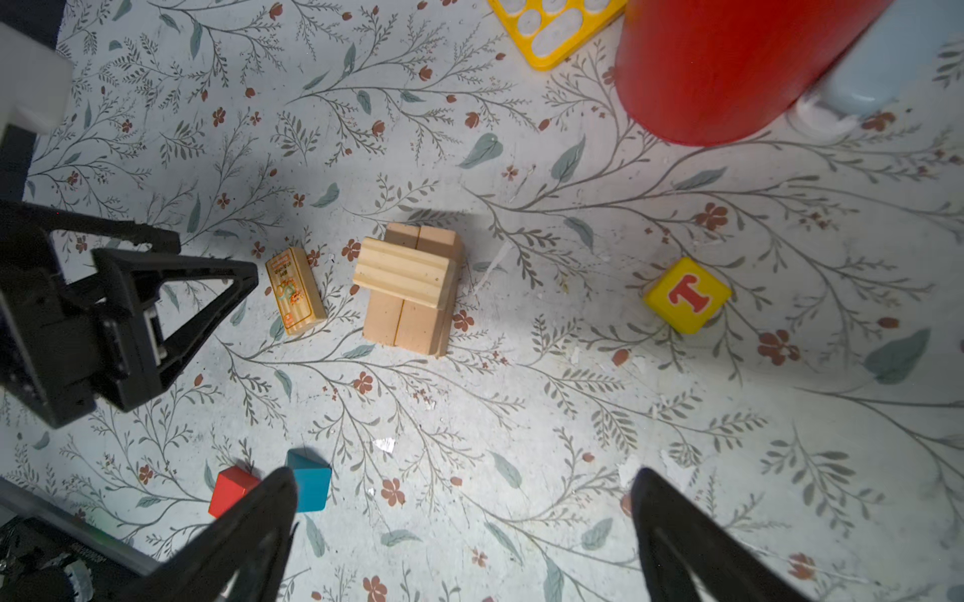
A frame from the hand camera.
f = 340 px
To get the yellow calculator over to the red cube at (232, 485), would it have to go right or left in the image? Left.
Across the image, toward the red cube at (232, 485), which way does the yellow cube at (688, 295) need to go? Left or right? Left.
Assuming the yellow cube at (688, 295) stays put, should the red cube at (232, 485) be carried down or up in the picture to reach it? Up.
